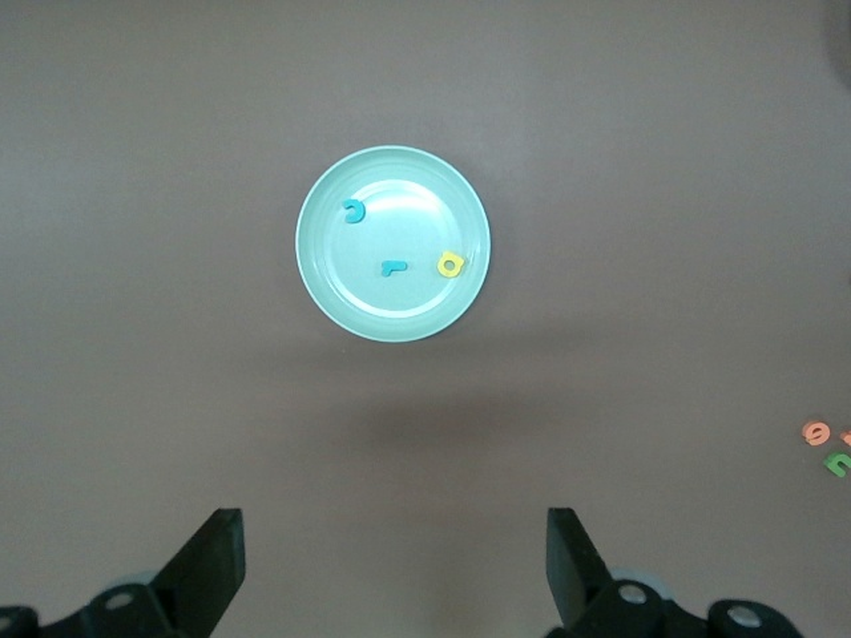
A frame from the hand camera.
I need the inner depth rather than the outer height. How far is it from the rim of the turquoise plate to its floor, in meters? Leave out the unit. 0.019
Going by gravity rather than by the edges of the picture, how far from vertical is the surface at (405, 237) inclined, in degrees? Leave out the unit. 90
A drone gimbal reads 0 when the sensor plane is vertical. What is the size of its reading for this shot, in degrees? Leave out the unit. 81
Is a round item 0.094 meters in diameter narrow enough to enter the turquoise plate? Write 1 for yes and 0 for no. 1
